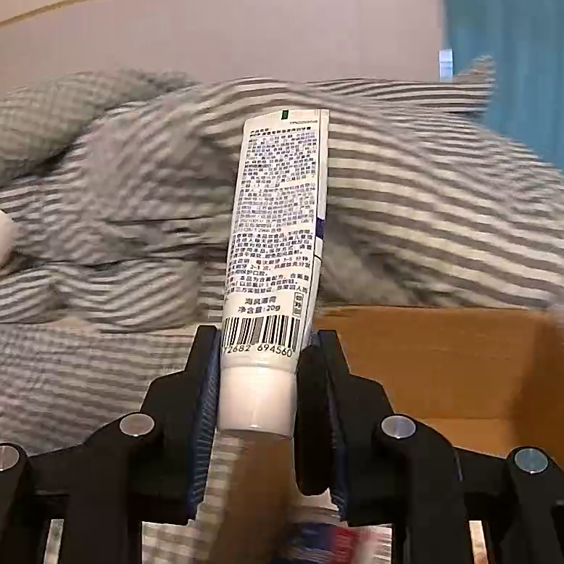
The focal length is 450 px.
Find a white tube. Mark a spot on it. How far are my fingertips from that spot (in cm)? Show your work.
Where the fingertips would meet: at (271, 348), depth ≈ 12.9 cm
White tube: at (280, 191), depth ≈ 14.7 cm
Forward = object depth − fingertip depth = 14.7 − 12.9 = 1.8 cm
Right of the fingertips ≈ 0.3 cm
Down from the fingertips ≈ -4.7 cm
Straight-line distance = √(forward² + right² + down²) = √(1.8² + 0.3² + (-4.7)²) = 5.0 cm
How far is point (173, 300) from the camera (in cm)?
63.2
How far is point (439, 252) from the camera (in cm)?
37.4
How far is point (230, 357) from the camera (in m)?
0.116
